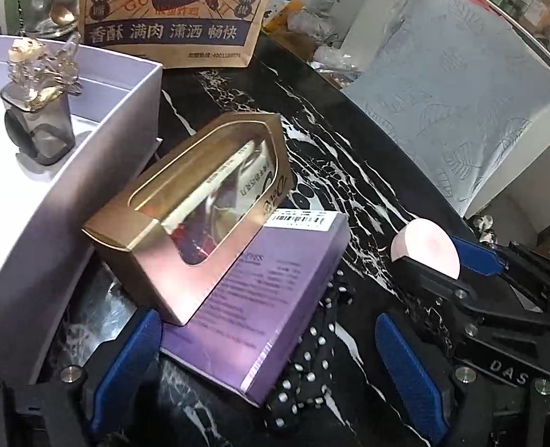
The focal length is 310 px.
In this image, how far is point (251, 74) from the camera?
0.860 feet

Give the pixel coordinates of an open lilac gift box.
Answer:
(14, 237)

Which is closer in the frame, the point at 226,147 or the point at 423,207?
the point at 226,147

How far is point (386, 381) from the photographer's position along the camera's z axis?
14.7 cm

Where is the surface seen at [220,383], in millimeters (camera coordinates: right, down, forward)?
(-17, 52, 89)

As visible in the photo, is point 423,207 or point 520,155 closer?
point 423,207

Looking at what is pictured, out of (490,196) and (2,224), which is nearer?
(2,224)

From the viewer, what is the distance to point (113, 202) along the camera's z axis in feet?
0.355

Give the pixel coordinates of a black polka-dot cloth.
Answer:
[317, 347]

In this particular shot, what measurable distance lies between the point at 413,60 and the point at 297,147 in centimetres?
61.7

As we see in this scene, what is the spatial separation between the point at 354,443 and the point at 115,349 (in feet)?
0.402

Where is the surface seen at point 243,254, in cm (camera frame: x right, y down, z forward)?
(-1.4, 1.3, 13.3)

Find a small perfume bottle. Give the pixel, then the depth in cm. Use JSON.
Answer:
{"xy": [37, 121], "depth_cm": 11.8}

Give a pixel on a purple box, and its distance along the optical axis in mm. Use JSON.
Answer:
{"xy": [266, 303], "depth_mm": 109}

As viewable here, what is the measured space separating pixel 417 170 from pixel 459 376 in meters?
0.233

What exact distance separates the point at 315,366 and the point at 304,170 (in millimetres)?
129

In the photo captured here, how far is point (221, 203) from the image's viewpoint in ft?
0.396

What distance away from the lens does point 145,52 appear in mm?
202

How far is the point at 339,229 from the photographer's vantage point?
5.16 inches

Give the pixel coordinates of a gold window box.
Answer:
(191, 228)

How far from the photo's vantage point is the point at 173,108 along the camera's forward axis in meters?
0.206

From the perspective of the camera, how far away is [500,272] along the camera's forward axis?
0.169 meters
